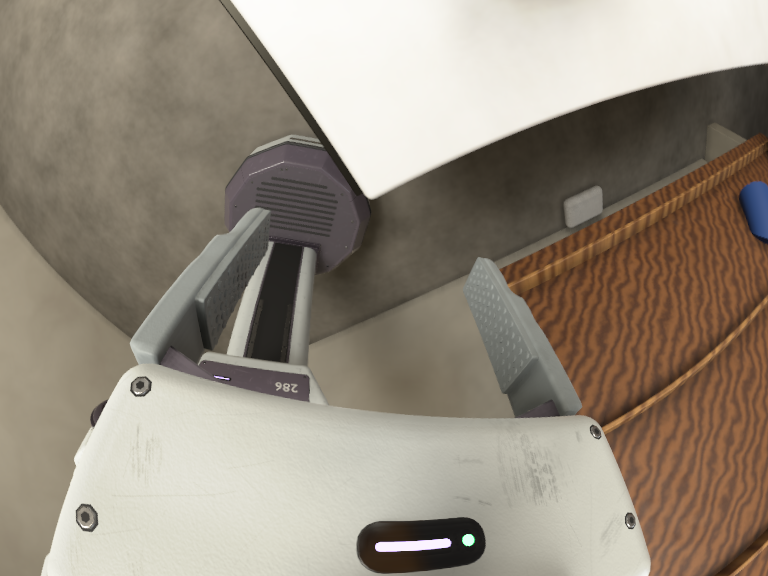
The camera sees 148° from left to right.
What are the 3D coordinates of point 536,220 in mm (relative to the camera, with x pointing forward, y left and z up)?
(1354, -777, 344)

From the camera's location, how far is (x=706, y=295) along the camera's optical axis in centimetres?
35.8

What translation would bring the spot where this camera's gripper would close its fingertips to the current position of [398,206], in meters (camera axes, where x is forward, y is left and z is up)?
(1.095, -0.067, 0.331)

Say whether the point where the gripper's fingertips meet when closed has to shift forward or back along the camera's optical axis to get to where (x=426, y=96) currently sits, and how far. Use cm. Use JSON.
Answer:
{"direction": "forward", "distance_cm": 18.9}

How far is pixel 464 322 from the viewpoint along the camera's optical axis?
1.362m

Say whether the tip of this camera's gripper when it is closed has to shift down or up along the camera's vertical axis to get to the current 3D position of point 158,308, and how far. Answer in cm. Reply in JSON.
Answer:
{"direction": "down", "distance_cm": 2.3}

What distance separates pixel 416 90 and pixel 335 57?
0.113 metres

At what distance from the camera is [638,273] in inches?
19.20

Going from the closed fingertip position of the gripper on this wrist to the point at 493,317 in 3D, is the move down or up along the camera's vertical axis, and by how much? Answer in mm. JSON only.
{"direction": "down", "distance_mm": 30}

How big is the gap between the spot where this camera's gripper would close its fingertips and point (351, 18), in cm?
32.8

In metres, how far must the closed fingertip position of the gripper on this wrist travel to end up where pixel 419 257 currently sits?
1.311

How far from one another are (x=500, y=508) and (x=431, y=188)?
1.260 meters

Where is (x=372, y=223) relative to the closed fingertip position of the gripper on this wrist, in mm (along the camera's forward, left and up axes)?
(1137, 45, 265)

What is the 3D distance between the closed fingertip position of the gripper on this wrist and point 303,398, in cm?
34.0

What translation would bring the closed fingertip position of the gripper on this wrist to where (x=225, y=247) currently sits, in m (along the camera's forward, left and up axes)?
(-0.051, 0.051, -0.003)

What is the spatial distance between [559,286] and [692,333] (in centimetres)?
32.6

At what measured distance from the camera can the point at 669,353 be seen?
0.361 m

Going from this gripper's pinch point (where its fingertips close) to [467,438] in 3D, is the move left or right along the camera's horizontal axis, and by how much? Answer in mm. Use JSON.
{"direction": "right", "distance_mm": 20}

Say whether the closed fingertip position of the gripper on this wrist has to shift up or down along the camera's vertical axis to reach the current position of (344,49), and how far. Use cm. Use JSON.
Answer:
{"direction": "up", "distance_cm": 27.5}

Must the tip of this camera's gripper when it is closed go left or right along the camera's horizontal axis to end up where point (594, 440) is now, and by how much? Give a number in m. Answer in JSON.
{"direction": "right", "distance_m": 0.054}
